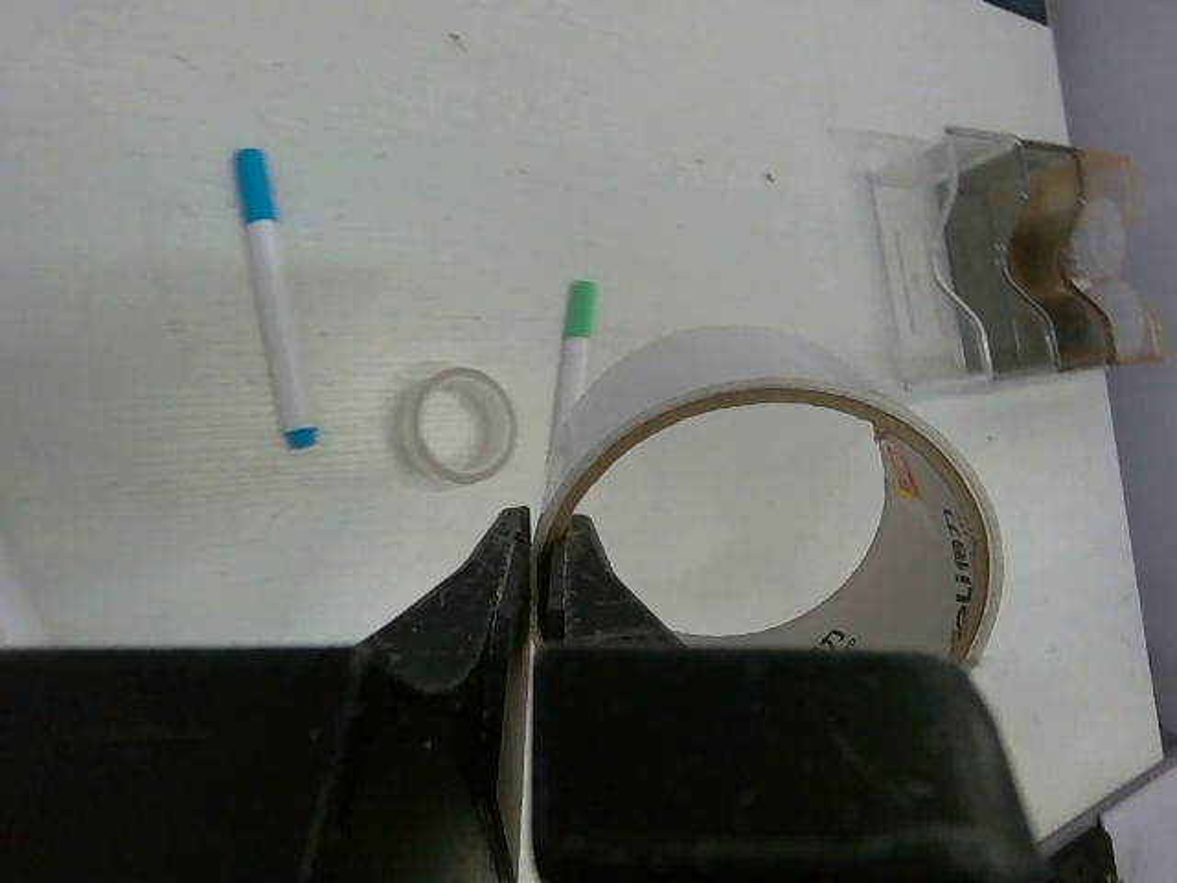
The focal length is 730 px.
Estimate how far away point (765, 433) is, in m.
0.428
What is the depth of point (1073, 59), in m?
0.685
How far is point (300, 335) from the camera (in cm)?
30.2
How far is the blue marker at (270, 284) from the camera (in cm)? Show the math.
Actual span ≈ 12.3 cm
Edge pixels: (246, 149), (300, 448)
Apparent span = √((300 − 246)² + (448 − 149)²) = 304 px
Depth = focal length × actual span / apparent span = 730 × 12.3 / 304 = 29.5 cm
